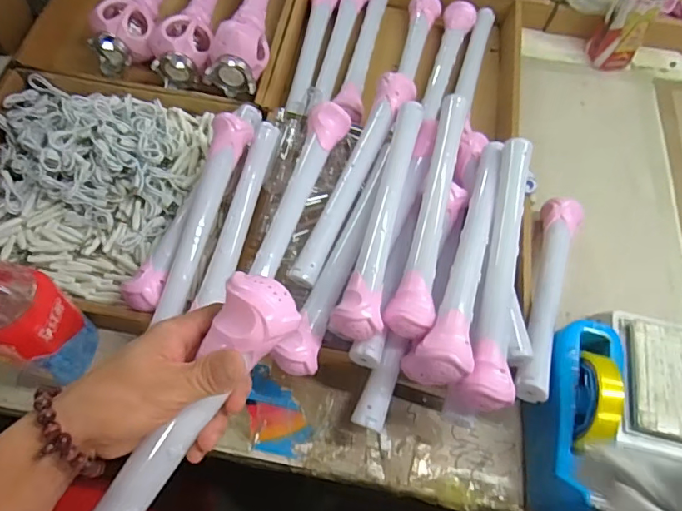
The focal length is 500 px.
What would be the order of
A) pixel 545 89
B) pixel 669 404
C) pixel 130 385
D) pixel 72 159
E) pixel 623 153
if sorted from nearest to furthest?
pixel 130 385 < pixel 669 404 < pixel 72 159 < pixel 623 153 < pixel 545 89

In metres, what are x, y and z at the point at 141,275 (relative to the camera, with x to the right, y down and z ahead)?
(-0.233, 0.024, 0.573)

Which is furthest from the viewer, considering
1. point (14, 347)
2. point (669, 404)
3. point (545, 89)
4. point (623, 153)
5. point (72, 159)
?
point (545, 89)

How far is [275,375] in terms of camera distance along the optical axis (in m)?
0.606

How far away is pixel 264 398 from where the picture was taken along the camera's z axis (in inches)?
23.24

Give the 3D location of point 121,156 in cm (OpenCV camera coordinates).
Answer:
(-29.5, -13.4, 66.0)

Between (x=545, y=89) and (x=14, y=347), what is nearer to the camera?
(x=14, y=347)

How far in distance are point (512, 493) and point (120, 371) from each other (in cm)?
46.5

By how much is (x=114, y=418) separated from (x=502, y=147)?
0.515 metres

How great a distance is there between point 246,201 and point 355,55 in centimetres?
36.9

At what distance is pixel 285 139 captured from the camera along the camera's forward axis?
65.6 centimetres

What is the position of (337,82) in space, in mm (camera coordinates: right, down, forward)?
(-6, -274, 795)

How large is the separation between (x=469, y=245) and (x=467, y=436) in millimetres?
223

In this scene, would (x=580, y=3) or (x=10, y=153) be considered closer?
(x=10, y=153)

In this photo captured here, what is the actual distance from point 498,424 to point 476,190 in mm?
278

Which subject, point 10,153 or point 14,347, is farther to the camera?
point 10,153

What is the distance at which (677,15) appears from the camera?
0.880 meters

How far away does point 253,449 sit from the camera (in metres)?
0.560

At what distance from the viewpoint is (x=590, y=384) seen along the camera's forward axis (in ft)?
1.727

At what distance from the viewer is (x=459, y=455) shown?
1.896 ft

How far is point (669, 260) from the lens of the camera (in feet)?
2.341

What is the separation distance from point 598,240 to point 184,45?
0.657 metres

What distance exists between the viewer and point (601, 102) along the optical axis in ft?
2.756
